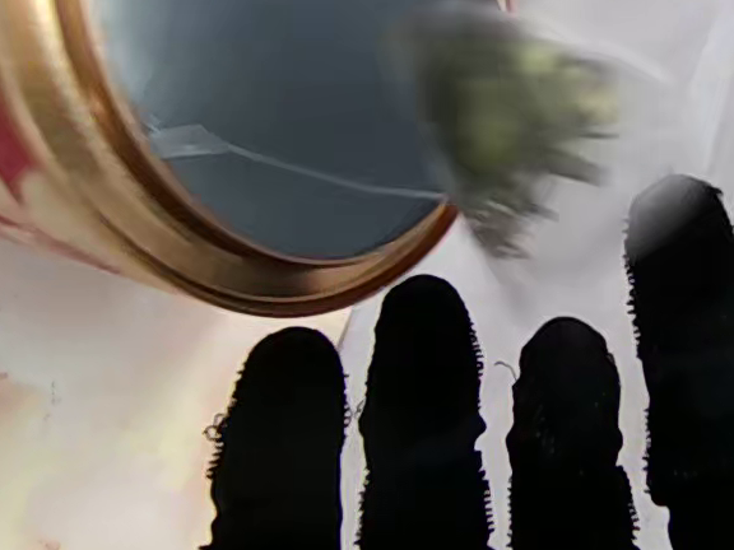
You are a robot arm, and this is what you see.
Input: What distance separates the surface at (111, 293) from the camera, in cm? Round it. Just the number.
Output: 29
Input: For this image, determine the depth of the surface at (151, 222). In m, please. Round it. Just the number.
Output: 0.09
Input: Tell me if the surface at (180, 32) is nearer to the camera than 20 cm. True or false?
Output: True.
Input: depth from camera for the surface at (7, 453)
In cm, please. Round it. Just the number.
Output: 28
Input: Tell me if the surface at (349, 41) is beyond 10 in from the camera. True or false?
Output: False.
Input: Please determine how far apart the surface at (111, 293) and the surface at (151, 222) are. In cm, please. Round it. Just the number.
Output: 21
